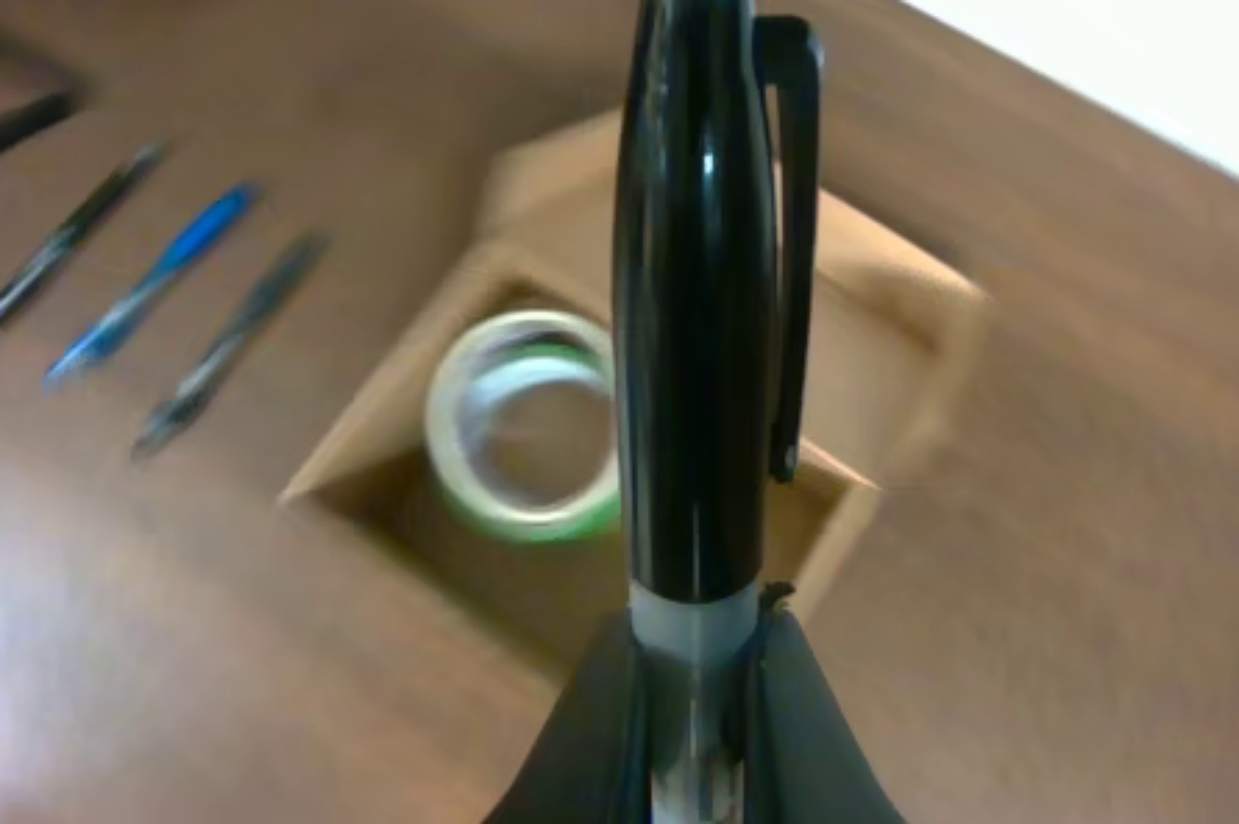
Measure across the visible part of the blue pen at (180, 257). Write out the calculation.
Actual span: about 13.8 cm
Edge pixels: (67, 374), (251, 185)
Span in pixels = sqrt((251 - 67)^2 + (374 - 185)^2) = 264 px
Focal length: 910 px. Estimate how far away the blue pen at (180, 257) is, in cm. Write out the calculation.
Depth = focal length * actual span / span in pixels = 910 * 13.8 / 264 = 47.6 cm
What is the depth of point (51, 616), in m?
0.440
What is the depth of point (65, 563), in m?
0.447
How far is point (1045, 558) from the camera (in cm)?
43.8
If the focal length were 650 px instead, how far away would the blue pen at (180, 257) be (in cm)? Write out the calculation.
Depth = focal length * actual span / span in pixels = 650 * 13.8 / 264 = 34.0 cm
